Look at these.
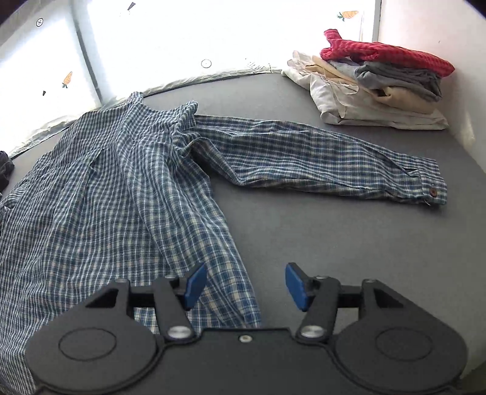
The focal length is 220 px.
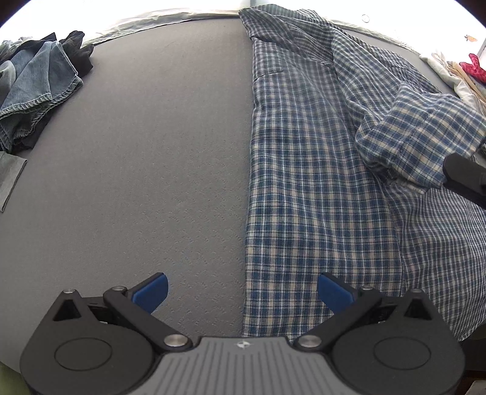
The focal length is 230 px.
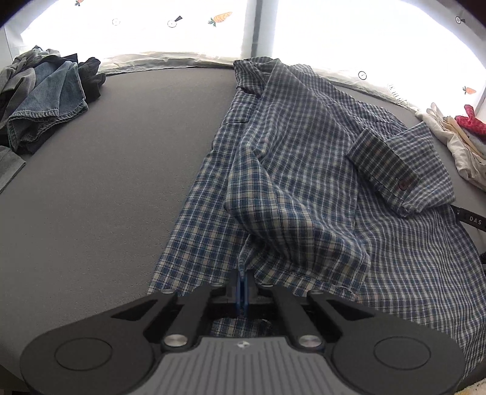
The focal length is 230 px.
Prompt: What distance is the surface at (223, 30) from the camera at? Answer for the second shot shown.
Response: Maybe 36.6cm.

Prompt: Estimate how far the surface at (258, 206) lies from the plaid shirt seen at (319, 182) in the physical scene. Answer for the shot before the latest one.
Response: Somewhere around 6.4cm.

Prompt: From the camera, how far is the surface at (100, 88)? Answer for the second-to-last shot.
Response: 29.2cm.

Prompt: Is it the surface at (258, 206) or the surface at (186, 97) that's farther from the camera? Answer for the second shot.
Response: That's the surface at (186, 97).

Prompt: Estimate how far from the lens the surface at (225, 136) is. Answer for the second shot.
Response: It's 23.8cm away.

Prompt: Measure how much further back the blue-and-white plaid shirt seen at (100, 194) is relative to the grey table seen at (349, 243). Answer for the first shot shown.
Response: Around 6.7cm deeper.

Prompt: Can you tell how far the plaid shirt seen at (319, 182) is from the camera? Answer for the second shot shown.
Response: Depth: 20.2cm.

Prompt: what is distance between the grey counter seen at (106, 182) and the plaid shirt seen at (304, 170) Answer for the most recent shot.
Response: About 24.8cm, straight-line.

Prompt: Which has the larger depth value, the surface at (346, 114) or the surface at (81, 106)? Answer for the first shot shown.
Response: The farther one is the surface at (81, 106).

